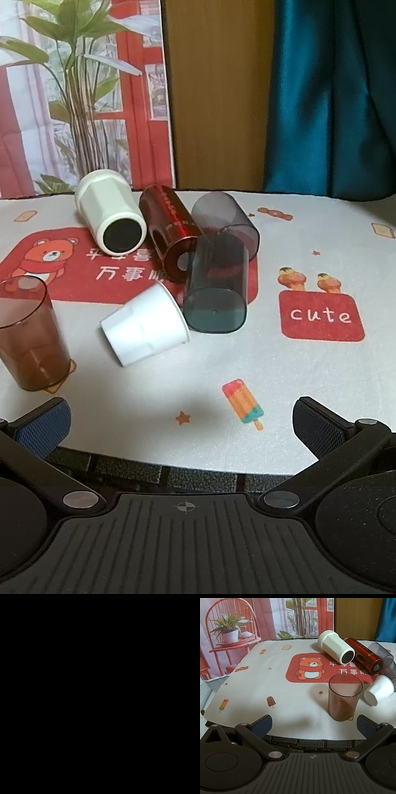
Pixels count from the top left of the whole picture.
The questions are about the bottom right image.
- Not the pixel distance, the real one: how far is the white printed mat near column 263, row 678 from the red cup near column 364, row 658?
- 13.7 in
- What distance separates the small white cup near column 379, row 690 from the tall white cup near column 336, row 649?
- 8.2 in
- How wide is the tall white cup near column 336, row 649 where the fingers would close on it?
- 2.9 in
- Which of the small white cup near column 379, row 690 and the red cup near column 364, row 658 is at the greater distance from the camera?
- the red cup
